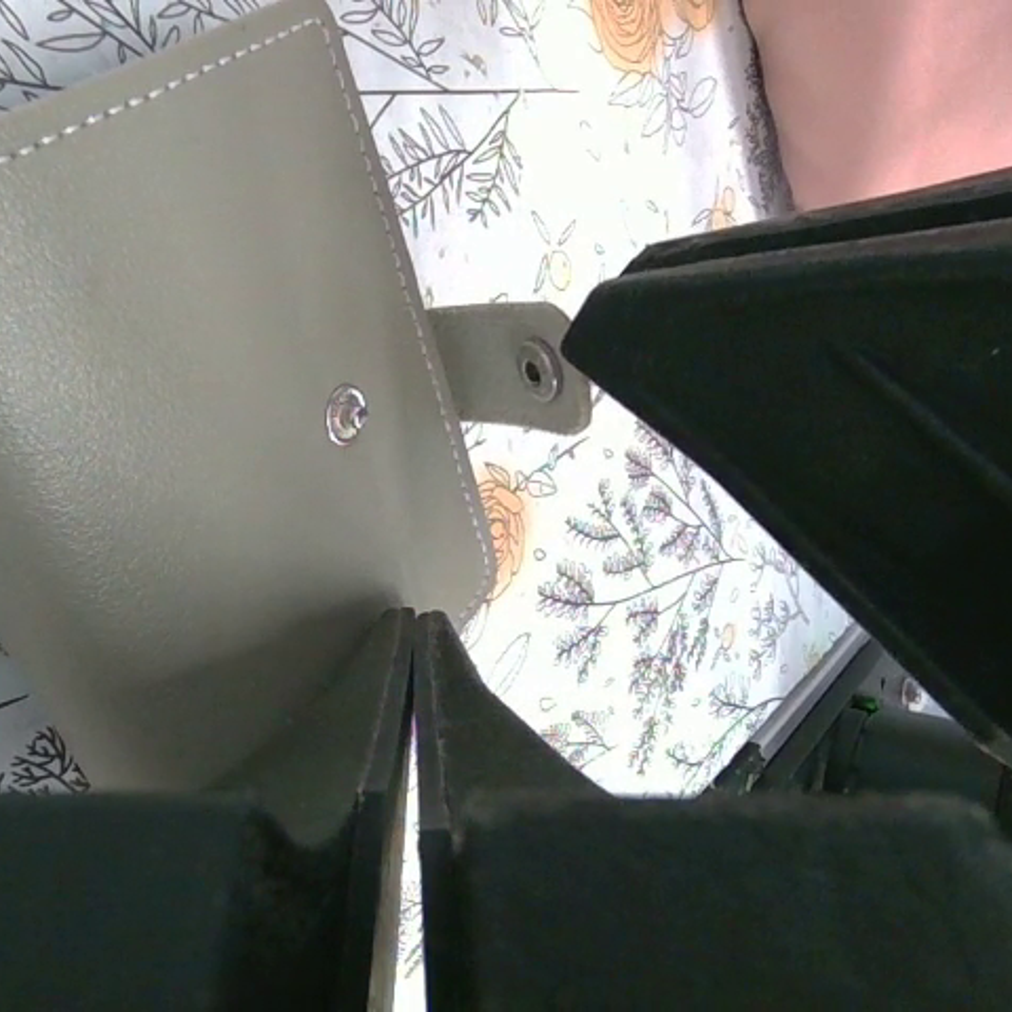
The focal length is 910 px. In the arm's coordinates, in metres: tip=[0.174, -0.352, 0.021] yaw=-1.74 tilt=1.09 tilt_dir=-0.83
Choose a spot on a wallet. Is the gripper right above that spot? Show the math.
Wallet: at (121, 380)
Spot straight below the gripper: (336, 614)
Gap right in the image: about -0.054 m
Gap up in the image: about 0.038 m
Image right, in the arm's axes = (cos(yaw), sin(yaw)) = (cos(-1.74), sin(-1.74)) = (-0.168, -0.986)
Image up, in the arm's axes = (-sin(yaw), cos(yaw)) = (0.986, -0.168)
Move = gap right * image right + gap up * image up = -0.054 * (-0.168, -0.986) + 0.038 * (0.986, -0.168) = (0.047, 0.047) m
New position = tip + move = (0.174, -0.352) + (0.047, 0.047) = (0.221, -0.305) m
Distance to move = sqrt(0.047^2 + 0.047^2) = 0.066 m
Lined up (within 0.02 m)? 0.066 >= 0.02, so no
